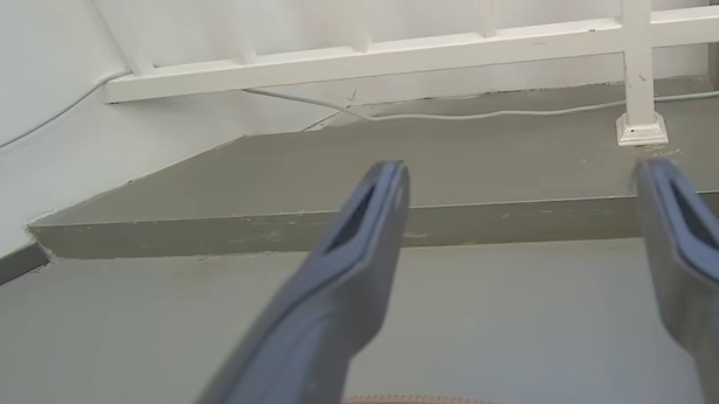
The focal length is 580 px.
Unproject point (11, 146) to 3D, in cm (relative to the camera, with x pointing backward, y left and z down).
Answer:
(-103.4, 53.8, -9.3)

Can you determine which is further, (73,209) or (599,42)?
(73,209)

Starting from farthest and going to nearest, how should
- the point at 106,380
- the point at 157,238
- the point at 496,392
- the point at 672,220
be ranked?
the point at 157,238 → the point at 106,380 → the point at 496,392 → the point at 672,220

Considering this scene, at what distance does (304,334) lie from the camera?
0.078 metres

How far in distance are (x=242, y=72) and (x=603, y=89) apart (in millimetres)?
599

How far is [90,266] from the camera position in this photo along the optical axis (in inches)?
43.22

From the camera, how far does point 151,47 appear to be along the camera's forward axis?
1.039m

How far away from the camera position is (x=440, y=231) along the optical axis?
0.835 meters

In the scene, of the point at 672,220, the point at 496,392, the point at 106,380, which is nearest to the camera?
the point at 672,220

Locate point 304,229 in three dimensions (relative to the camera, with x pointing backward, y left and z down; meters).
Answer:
(-0.912, 0.076, 0.040)

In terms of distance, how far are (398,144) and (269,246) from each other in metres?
0.259

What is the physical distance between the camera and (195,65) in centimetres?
98.4

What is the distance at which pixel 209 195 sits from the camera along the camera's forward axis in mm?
1022

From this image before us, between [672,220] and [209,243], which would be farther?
[209,243]

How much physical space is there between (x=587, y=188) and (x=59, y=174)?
870mm

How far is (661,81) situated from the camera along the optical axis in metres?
0.916

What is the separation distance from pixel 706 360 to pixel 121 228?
106.1 cm

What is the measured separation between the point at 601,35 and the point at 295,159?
22.19 inches

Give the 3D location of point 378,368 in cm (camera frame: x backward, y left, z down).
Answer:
(-72.4, -2.7, 19.8)

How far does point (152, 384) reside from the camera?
32.82 inches

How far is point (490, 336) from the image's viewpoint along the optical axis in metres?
0.698

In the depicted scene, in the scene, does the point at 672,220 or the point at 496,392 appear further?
the point at 496,392

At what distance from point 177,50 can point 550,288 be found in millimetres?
751
